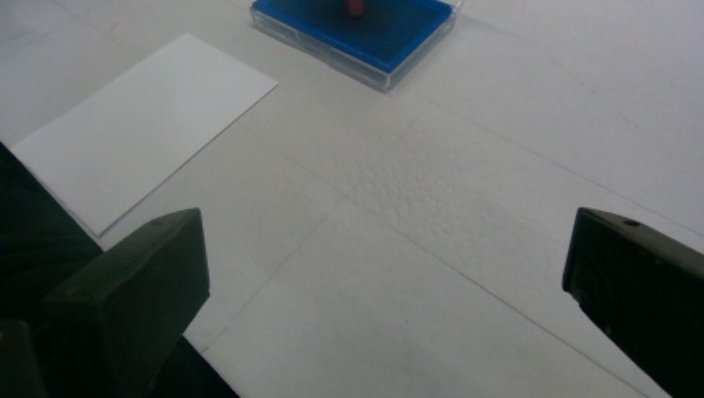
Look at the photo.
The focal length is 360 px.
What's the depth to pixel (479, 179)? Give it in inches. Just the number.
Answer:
8.2
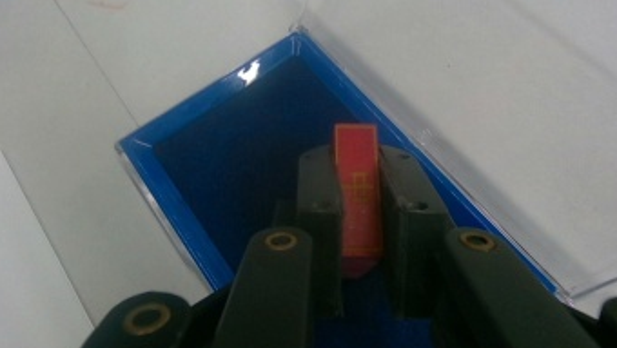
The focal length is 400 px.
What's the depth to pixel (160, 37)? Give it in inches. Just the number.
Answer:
7.1
